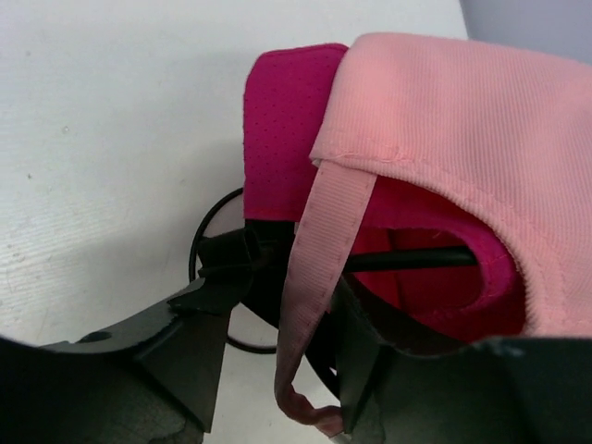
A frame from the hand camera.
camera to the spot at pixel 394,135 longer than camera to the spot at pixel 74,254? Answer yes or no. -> No.
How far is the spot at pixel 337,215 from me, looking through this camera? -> 10.7 cm.
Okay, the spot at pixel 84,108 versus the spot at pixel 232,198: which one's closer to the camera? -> The spot at pixel 84,108.
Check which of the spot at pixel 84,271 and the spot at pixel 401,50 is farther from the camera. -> The spot at pixel 84,271.
